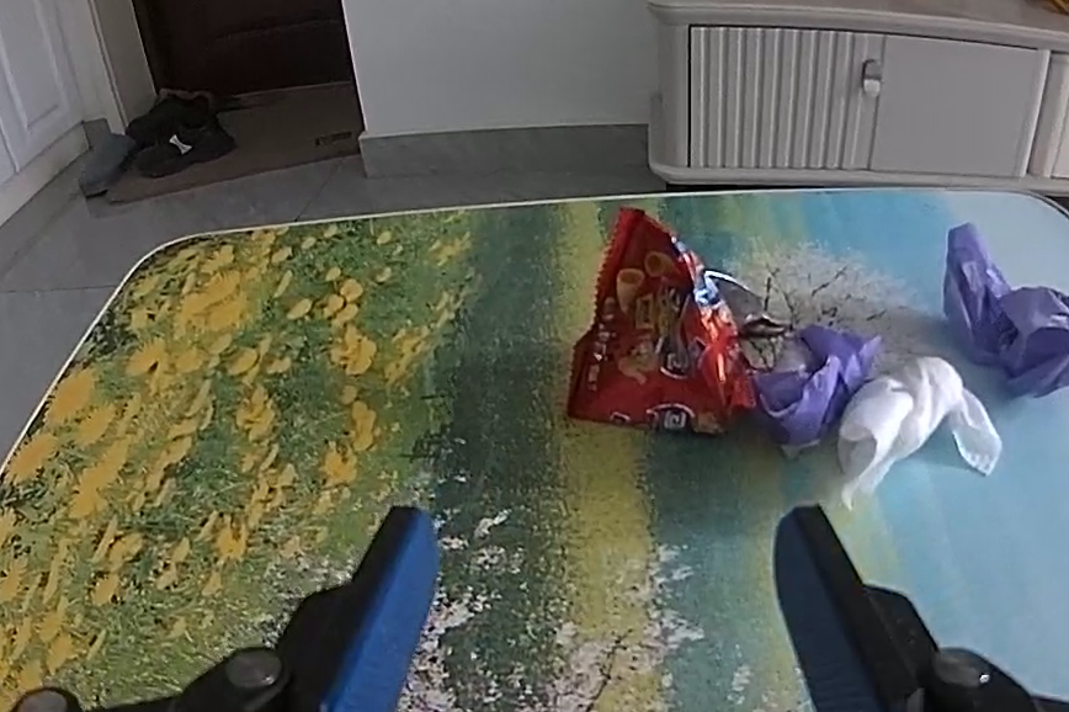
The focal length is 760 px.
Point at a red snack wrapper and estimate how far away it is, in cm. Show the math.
Pixel: (661, 362)
Opposite edges: (656, 429), (682, 244)
Span in pixels = sqrt((682 - 656)^2 + (429 - 244)^2) = 187 px
Physical span: about 7.1 cm
Depth = focal length * physical span / span in pixels = 760 * 7.1 / 187 = 28.9 cm
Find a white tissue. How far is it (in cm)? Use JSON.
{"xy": [921, 396], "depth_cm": 25.6}
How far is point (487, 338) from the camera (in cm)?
34.0
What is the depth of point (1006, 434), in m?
0.273
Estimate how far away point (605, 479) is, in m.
0.271
